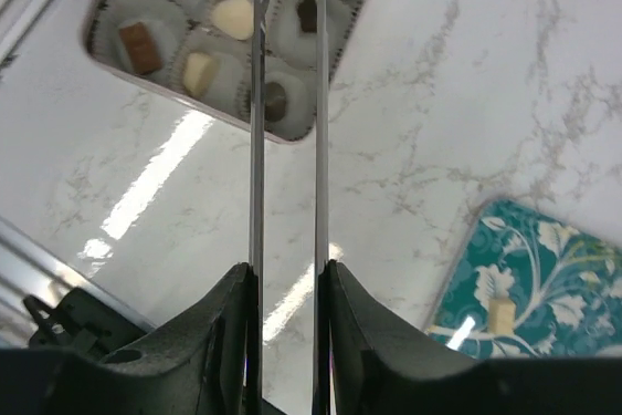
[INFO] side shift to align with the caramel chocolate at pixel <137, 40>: Left: 0.118 m
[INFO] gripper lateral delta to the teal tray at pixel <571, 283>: Right: 0.291 m
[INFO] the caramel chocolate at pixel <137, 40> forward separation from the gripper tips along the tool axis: 0.238 m
